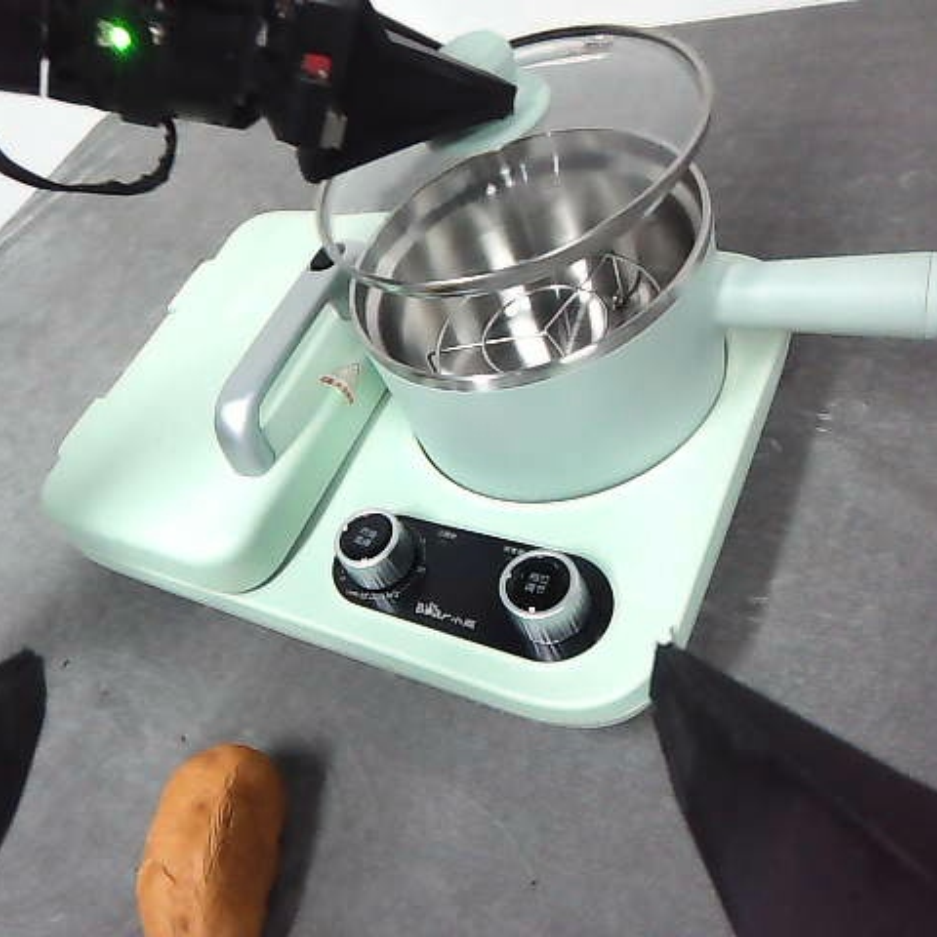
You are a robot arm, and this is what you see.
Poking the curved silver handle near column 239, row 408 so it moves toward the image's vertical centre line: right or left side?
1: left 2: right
1
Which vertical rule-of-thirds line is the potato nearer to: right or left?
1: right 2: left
2
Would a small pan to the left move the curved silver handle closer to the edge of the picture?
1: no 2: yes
1
